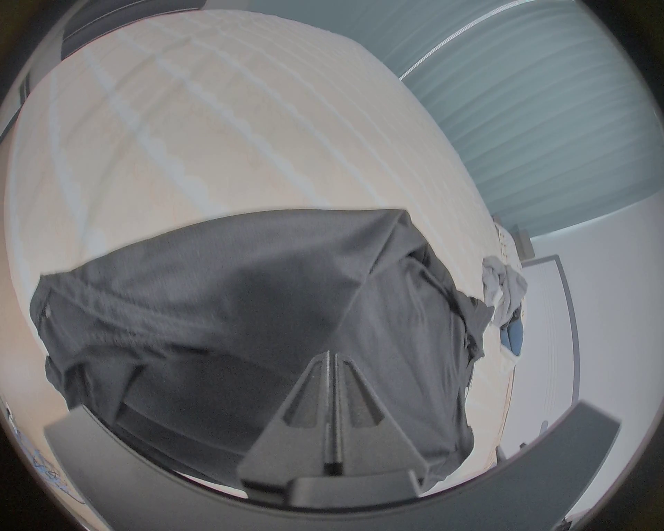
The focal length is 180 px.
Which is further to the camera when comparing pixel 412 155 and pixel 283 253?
pixel 412 155

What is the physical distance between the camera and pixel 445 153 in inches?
21.91

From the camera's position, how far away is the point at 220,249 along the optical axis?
0.098 meters

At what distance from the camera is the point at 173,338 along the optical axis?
0.073 metres

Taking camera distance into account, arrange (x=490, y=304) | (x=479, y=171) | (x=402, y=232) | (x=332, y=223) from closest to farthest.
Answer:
(x=332, y=223) → (x=402, y=232) → (x=490, y=304) → (x=479, y=171)

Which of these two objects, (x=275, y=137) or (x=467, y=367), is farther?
(x=467, y=367)

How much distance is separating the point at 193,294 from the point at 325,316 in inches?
3.46

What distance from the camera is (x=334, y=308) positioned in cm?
13.4

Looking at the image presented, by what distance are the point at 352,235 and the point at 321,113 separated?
0.184 meters

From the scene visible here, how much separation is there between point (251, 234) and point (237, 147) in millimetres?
87

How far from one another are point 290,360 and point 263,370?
0.062ft

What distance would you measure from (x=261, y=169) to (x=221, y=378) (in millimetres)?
156

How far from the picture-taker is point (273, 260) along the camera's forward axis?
116 millimetres

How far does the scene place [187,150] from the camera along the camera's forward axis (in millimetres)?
102

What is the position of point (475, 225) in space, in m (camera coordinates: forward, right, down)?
(0.516, 0.504, -0.137)

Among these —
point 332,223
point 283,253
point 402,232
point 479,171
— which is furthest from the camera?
point 479,171

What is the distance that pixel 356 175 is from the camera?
0.656 ft

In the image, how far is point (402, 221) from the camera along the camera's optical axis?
17.1 centimetres

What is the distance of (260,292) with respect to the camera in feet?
0.355

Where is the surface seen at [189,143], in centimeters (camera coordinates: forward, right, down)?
(10.3, -11.4, -9.8)

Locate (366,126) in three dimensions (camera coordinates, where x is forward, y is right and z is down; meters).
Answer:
(0.248, 0.059, -0.230)

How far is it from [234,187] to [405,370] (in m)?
0.242

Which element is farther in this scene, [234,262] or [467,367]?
[467,367]
